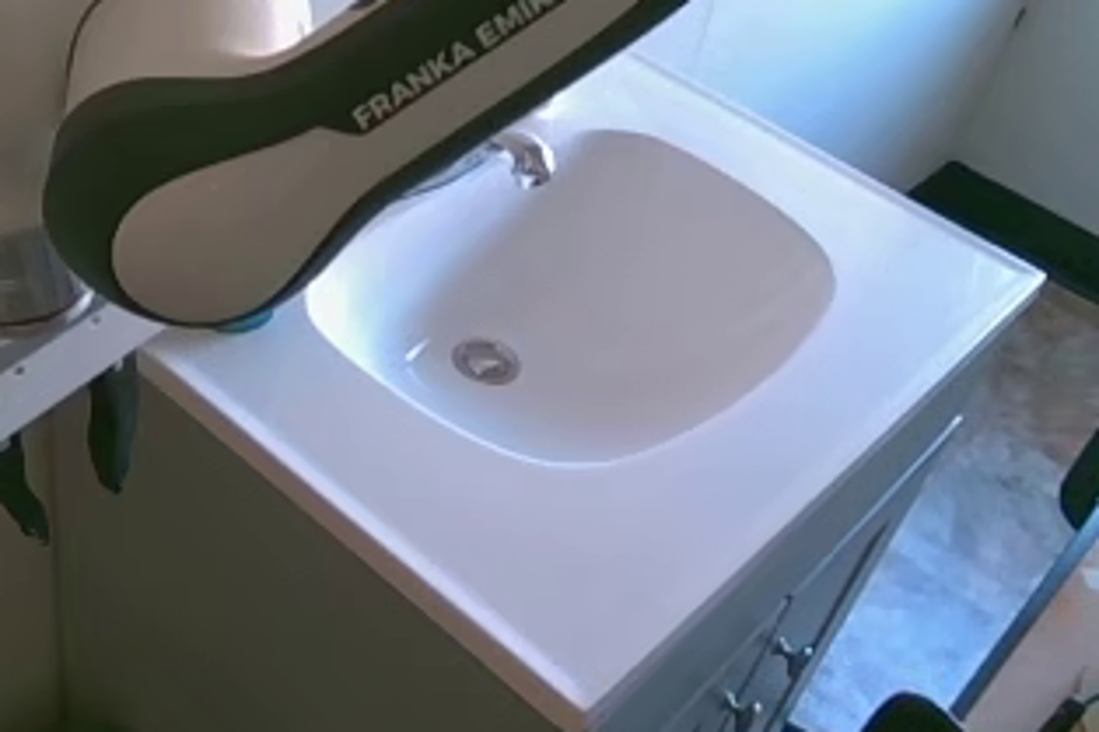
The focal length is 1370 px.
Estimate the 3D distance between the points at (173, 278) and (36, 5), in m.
0.122
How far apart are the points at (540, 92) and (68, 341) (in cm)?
28.2
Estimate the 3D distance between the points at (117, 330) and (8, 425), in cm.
6.9
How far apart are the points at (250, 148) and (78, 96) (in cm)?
8.2
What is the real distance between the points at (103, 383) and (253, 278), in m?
0.240
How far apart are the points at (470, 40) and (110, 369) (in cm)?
31.5
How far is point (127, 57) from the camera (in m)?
0.475
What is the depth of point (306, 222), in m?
0.464
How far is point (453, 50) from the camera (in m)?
0.437
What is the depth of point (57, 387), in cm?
65.0
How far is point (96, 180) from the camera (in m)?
0.450
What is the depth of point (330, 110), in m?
0.441
